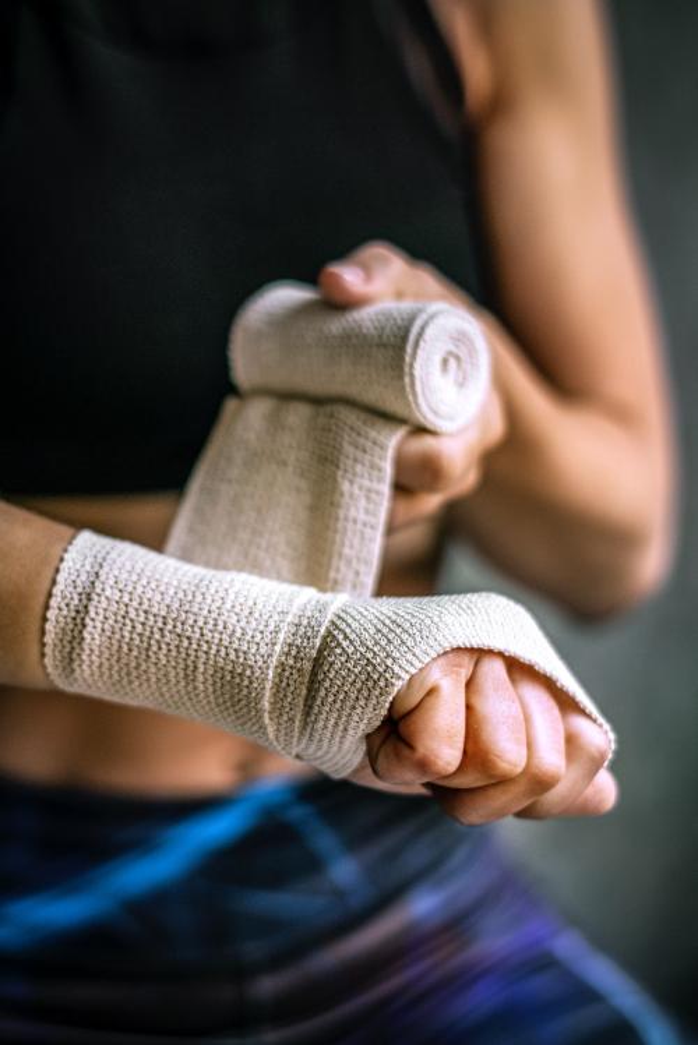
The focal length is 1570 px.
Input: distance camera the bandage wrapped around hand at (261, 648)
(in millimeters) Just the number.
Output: 455
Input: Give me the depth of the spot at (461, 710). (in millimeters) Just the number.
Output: 437
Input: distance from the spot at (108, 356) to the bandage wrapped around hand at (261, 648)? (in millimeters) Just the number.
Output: 203
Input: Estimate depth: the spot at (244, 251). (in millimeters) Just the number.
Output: 630
